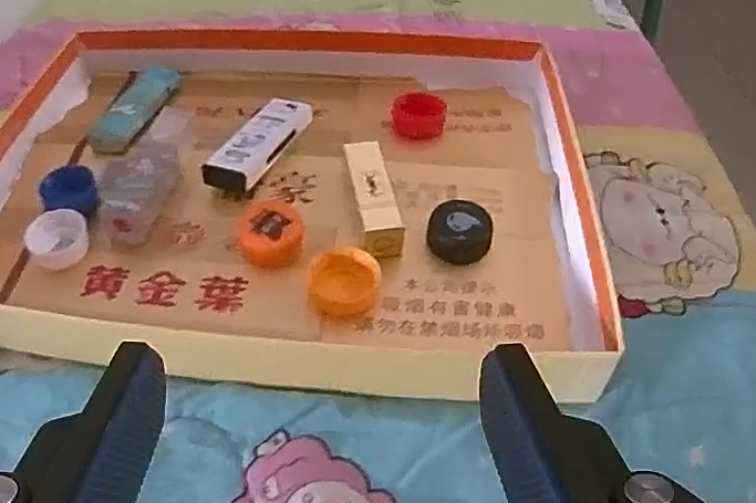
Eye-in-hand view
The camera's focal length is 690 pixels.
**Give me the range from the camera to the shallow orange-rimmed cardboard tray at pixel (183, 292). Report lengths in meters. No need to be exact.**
It's about 0.29 meters away.

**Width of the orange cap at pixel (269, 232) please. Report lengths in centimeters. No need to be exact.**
Around 3 centimeters across.

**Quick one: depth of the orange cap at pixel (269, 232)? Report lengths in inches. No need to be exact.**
Maybe 12 inches.

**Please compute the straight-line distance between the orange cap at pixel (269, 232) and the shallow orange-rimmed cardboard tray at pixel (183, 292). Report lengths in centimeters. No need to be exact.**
Approximately 5 centimeters.

